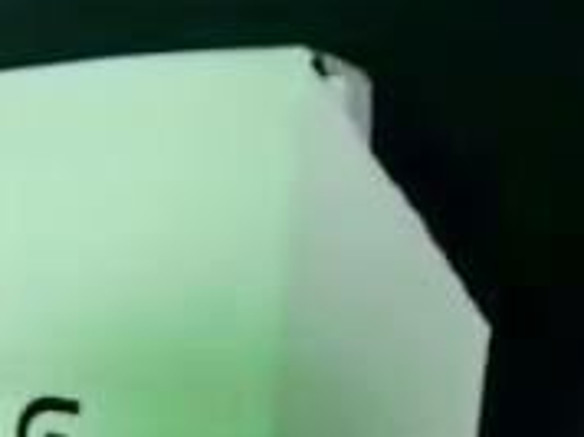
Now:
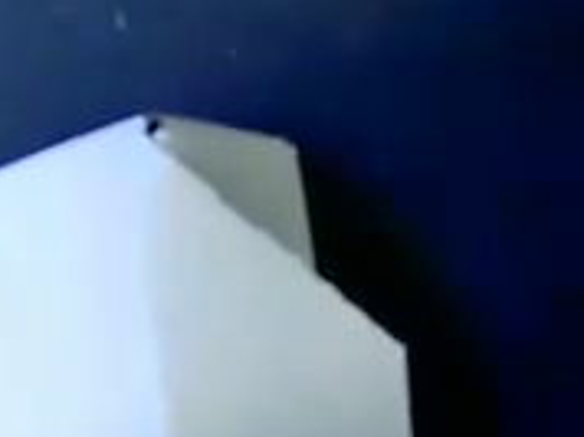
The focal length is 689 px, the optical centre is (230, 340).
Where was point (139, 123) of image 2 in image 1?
[300, 55]
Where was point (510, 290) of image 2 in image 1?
[535, 247]
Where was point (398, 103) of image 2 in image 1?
[474, 69]
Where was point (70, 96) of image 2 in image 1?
out of view
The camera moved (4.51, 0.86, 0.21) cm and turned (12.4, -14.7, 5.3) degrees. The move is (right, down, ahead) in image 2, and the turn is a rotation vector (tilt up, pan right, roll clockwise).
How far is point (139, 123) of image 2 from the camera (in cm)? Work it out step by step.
Match in image 1: (300, 55)
Lens distortion: too large to triangulate
Depth ≈ 9.6 cm
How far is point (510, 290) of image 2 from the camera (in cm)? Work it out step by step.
Match in image 1: (535, 247)
Lens distortion: too large to triangulate
Depth ≈ 11.0 cm
